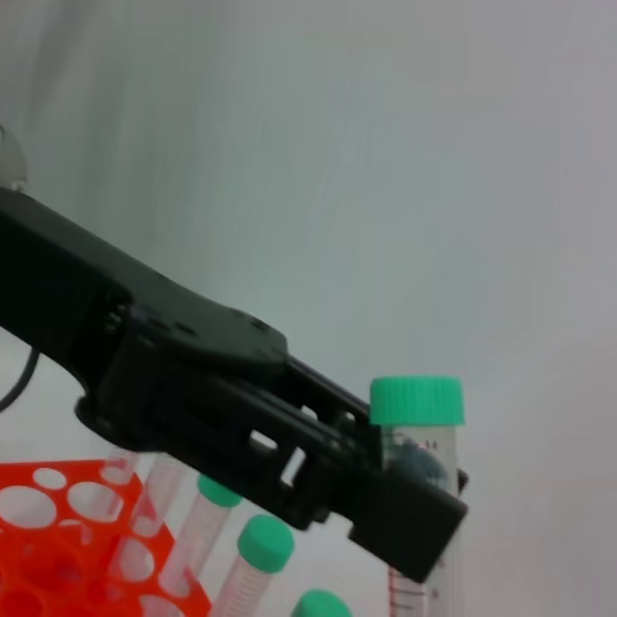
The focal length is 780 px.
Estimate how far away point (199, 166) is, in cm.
77.3
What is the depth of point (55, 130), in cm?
103.1
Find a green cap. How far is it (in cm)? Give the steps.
Position in the image: (266, 540)
Edges: (243, 532), (290, 555)
Apparent span = √((290 − 243)² + (555 − 532)²) = 52 px
Physical span ≈ 2.0 cm
Distance from the camera = focal length × physical span ÷ apparent span = 780 × 2.0 ÷ 52 = 30.0 cm
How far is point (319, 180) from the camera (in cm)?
63.0
